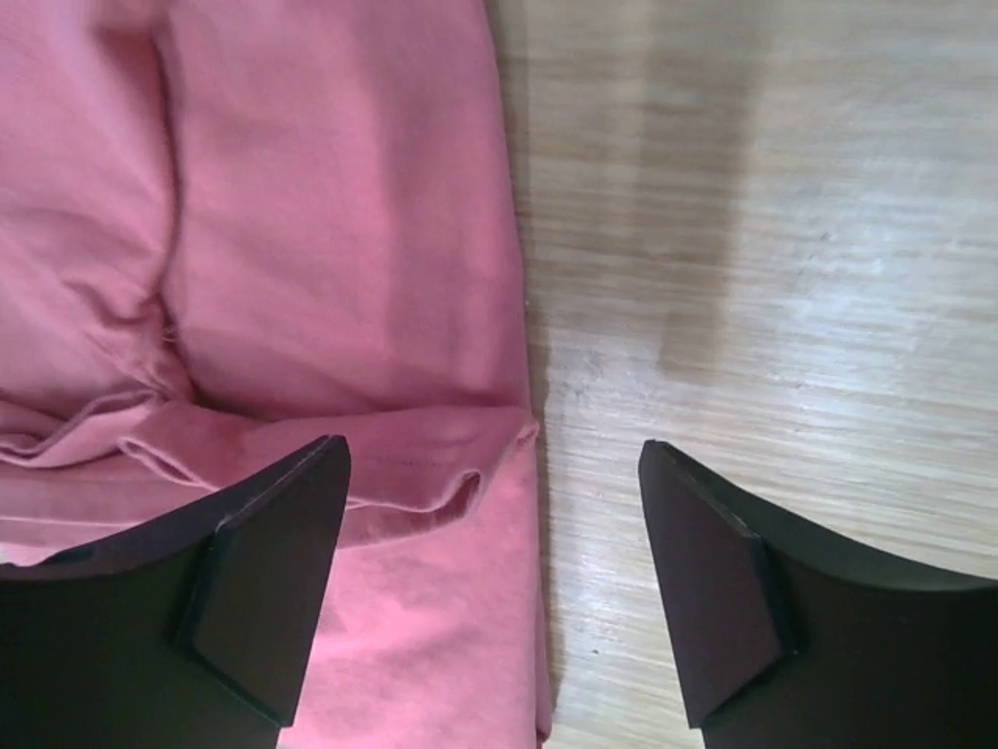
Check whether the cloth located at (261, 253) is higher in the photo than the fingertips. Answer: yes
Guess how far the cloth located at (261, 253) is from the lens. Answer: roughly 17.5 cm
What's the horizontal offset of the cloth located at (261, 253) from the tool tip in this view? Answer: left: 6.7 cm
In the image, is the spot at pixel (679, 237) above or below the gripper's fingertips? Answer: above
